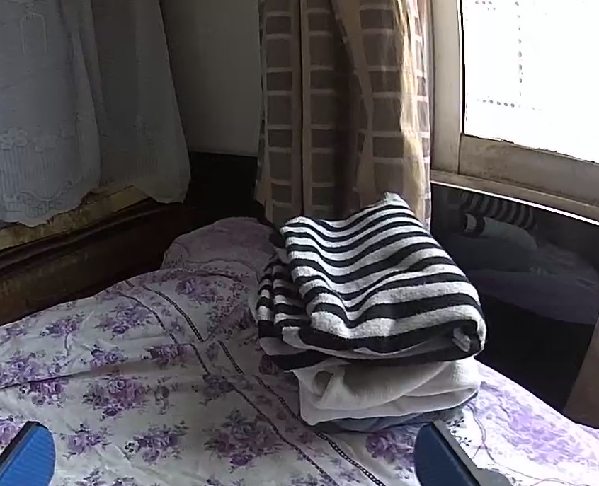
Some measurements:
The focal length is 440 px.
The camera sees the spot at pixel (402, 142) at a depth of 55.7 cm.
The vector from the spot at pixel (185, 226) to the spot at pixel (488, 158) has a length of 62.2 cm.
The spot at pixel (379, 68) lies at roughly 53.3 cm from the camera.
The spot at pixel (25, 274) sits deeper in the scene than the spot at pixel (352, 316), by 29.6 cm.
Measured point to point, the spot at pixel (402, 142) and the spot at pixel (340, 425) are 36.0 cm apart.
From the lens, the spot at pixel (488, 158) is about 74.7 cm away.
